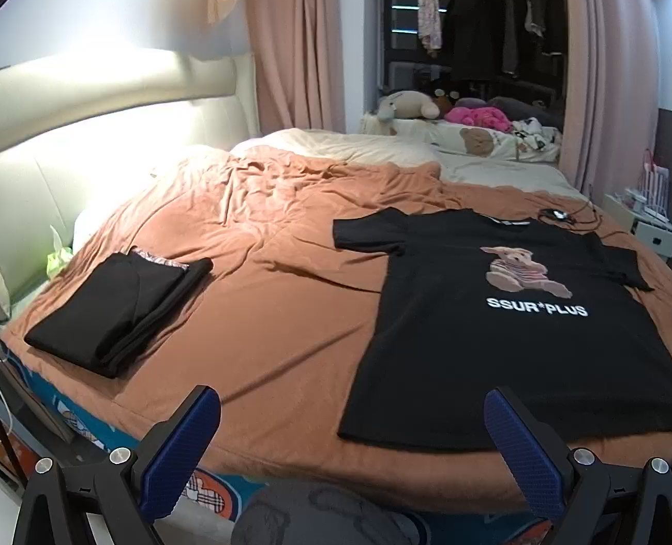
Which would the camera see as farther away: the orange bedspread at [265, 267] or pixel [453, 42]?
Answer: Pixel [453, 42] is further.
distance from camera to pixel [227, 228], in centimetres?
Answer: About 79.5 cm from the camera.
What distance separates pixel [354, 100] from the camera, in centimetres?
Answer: Pixel [354, 100] sits about 163.3 cm away.
